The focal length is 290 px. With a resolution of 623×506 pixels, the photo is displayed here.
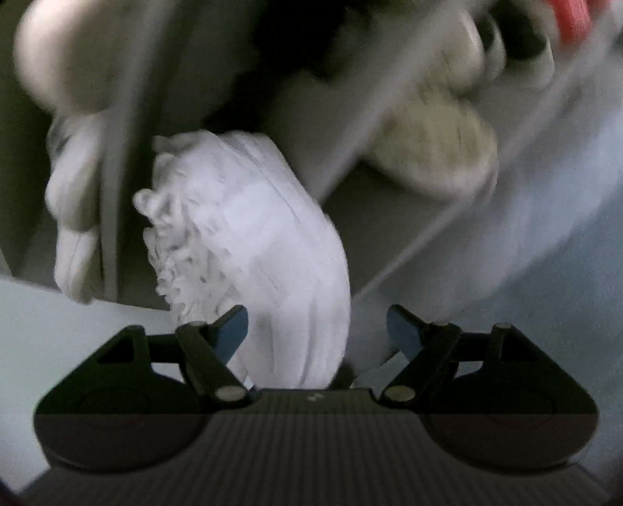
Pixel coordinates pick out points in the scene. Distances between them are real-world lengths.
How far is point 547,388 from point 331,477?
0.188 ft

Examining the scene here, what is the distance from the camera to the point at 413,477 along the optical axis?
38 mm

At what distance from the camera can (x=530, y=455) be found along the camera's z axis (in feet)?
0.113

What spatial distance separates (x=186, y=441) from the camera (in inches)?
1.79

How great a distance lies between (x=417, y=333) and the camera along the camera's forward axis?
103 mm

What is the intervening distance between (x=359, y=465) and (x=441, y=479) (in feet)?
0.049

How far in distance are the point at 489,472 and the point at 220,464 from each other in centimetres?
4.9

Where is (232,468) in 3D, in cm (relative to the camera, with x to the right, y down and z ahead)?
(-1.5, 3.7, 4.1)

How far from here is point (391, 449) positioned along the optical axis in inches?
1.74

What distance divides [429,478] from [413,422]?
13 mm

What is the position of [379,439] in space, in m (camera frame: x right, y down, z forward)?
(0.012, 0.034, 0.047)

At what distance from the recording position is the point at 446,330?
9.3cm

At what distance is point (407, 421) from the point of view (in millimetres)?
50

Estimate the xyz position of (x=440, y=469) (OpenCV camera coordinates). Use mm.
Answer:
(22, 37, 38)

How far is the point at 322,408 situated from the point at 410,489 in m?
0.027

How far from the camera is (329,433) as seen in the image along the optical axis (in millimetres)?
49

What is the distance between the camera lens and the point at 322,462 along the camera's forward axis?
0.042m

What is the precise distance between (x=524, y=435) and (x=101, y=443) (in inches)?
3.43
